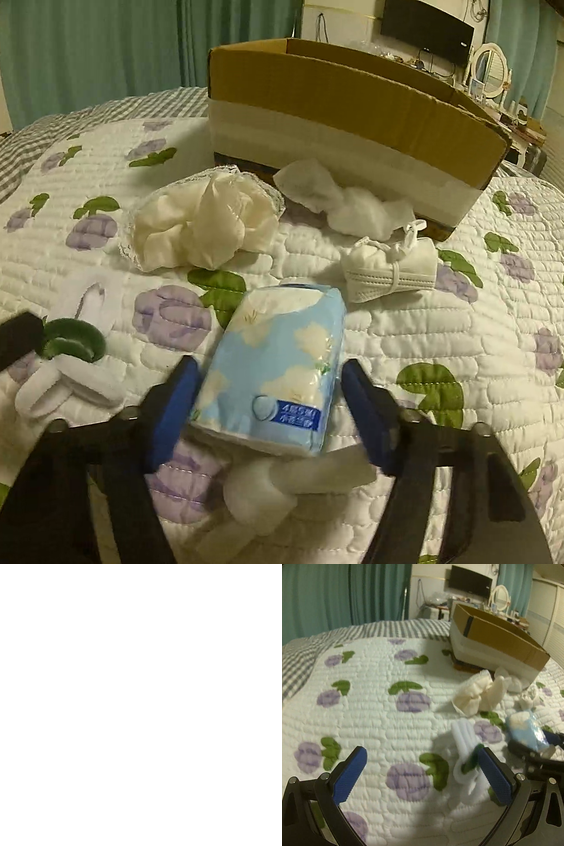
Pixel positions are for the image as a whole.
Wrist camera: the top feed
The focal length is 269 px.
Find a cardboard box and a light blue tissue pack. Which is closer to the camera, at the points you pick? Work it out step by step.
Cardboard box: pixel (336, 104), depth: about 13.0 cm
Light blue tissue pack: pixel (275, 369), depth: about 9.6 cm
Comparison: 9.6 < 13.0
Answer: light blue tissue pack
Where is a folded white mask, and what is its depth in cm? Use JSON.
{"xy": [392, 269], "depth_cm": 13.2}
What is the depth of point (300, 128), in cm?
15.2
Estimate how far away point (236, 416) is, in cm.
8.9
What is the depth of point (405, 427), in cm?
6.8
